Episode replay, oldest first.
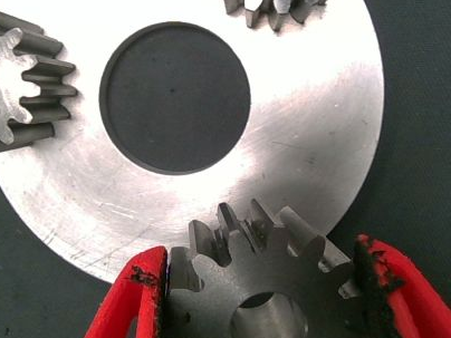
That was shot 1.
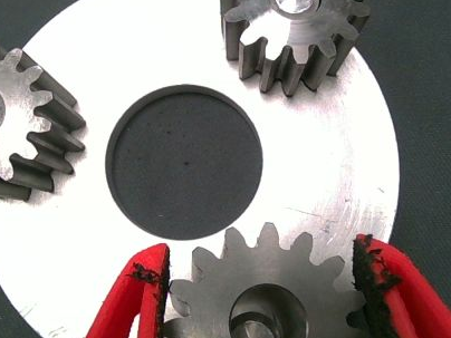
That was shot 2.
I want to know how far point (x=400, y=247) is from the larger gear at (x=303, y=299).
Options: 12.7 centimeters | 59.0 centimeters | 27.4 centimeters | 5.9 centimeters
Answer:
5.9 centimeters
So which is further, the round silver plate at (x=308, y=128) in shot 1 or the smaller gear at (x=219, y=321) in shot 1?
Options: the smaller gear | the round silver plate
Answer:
the round silver plate
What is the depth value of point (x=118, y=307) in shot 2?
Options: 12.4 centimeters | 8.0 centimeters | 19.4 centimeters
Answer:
8.0 centimeters
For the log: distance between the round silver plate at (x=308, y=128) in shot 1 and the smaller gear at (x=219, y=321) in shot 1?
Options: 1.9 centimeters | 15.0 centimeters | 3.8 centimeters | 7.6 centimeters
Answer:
7.6 centimeters
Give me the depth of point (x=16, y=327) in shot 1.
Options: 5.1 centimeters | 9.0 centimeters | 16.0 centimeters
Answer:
16.0 centimeters
